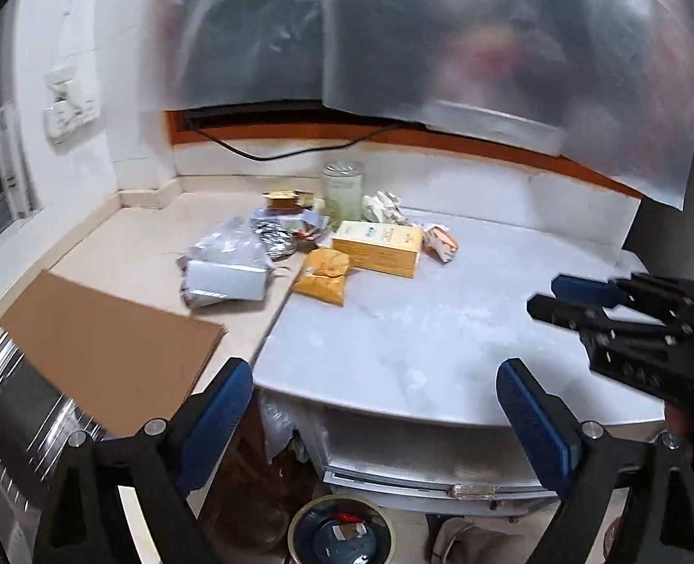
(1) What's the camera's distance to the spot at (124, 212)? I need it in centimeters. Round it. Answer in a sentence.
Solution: The camera is separated from the spot at (124, 212) by 61 centimeters.
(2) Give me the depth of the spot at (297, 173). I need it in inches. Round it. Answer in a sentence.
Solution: The camera sees the spot at (297, 173) at a depth of 23 inches.
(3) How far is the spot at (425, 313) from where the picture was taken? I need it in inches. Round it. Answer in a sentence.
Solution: The camera is separated from the spot at (425, 313) by 14 inches.
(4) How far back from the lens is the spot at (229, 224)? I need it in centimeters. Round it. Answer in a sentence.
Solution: From the viewpoint of this photo, the spot at (229, 224) is 39 centimeters away.
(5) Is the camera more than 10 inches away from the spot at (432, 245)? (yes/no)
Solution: Yes.
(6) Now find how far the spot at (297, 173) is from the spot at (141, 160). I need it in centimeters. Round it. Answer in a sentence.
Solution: The vector from the spot at (141, 160) to the spot at (297, 173) has a length of 37 centimeters.
